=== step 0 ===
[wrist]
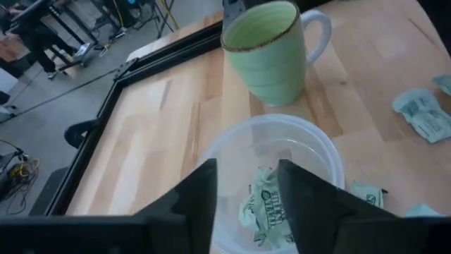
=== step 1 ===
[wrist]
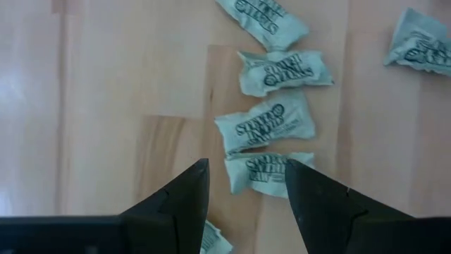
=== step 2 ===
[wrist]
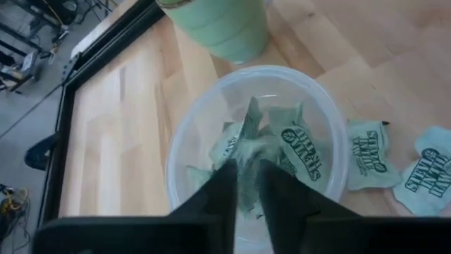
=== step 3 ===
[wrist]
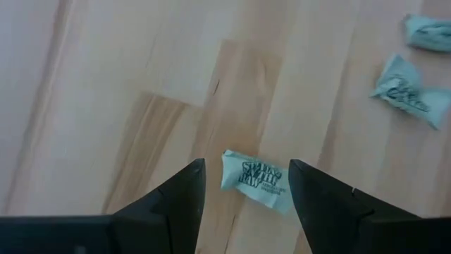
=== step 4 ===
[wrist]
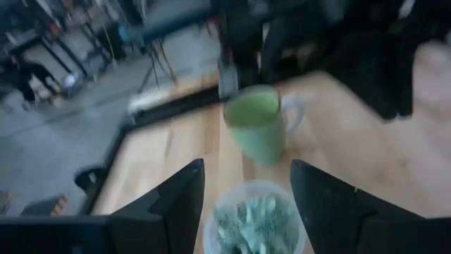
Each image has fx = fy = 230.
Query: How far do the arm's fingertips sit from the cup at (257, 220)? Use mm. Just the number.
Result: 141
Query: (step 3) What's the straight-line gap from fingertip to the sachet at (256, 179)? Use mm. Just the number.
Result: 42
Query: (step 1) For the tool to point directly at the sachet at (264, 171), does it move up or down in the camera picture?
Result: down
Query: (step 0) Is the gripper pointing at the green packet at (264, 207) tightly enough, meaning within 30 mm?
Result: No
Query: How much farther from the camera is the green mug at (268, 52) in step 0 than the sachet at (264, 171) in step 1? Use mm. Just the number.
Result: 82
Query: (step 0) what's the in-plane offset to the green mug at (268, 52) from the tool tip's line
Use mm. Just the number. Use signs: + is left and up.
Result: (-29, +51)
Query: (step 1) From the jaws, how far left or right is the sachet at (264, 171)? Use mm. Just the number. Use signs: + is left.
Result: -13
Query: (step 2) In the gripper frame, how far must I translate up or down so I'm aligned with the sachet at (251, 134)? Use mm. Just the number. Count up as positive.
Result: +7
